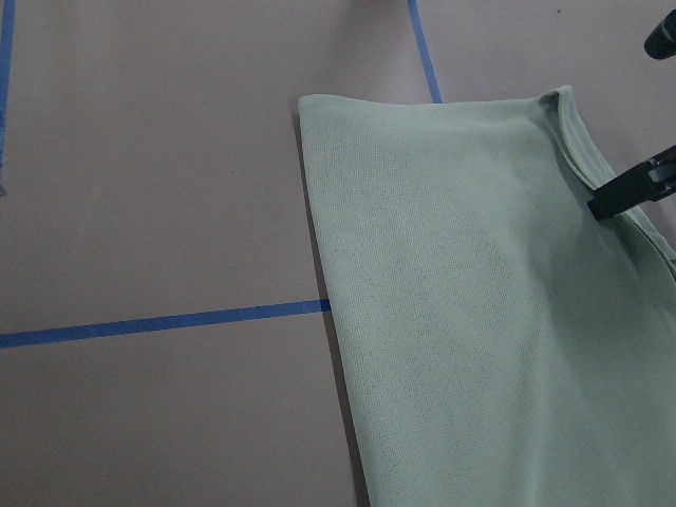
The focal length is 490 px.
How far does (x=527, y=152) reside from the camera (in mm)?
492

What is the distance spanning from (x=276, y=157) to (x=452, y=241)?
0.575 feet

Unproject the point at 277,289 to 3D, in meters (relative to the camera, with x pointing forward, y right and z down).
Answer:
(0.398, -0.050, 0.027)

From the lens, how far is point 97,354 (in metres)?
0.357

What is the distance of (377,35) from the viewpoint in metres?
0.514

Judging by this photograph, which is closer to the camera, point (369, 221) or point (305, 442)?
point (305, 442)

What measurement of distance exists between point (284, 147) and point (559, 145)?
0.920 ft

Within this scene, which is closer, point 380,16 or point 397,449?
point 397,449

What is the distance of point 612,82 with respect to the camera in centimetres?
54.9

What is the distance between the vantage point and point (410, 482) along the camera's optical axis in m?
0.359

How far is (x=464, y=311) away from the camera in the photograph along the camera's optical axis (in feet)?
1.365

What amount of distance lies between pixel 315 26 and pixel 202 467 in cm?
42.1

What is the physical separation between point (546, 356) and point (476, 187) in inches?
6.48

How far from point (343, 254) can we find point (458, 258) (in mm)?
104

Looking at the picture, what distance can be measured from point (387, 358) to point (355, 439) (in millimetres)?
66

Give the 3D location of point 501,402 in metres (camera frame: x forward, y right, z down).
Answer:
(0.393, 0.130, 0.117)

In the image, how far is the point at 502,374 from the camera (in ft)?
1.318

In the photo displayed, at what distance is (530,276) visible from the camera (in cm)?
43.9

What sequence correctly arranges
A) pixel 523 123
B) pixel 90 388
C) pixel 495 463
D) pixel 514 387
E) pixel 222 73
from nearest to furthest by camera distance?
pixel 90 388, pixel 495 463, pixel 514 387, pixel 222 73, pixel 523 123

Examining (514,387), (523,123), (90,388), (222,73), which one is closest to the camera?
(90,388)

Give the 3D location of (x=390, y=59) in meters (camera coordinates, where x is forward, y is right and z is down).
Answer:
(0.505, 0.053, -0.202)

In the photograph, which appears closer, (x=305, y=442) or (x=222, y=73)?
(x=305, y=442)

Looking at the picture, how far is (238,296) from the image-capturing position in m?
0.390
